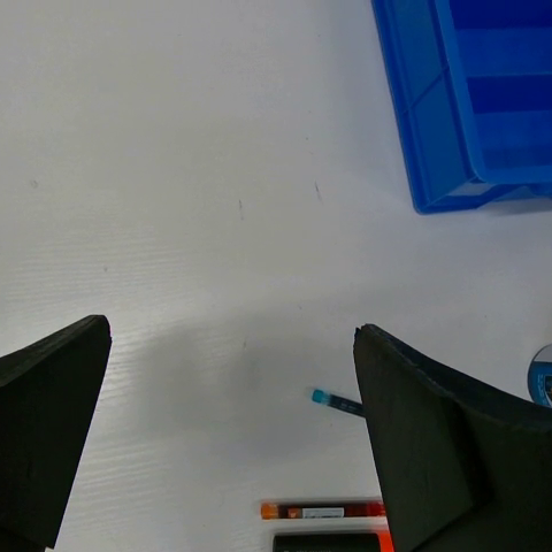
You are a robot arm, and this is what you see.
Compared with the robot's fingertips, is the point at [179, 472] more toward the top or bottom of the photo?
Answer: Bottom.
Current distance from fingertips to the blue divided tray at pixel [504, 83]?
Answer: Approximately 0.335 m.
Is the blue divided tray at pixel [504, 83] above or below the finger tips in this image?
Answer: Above.
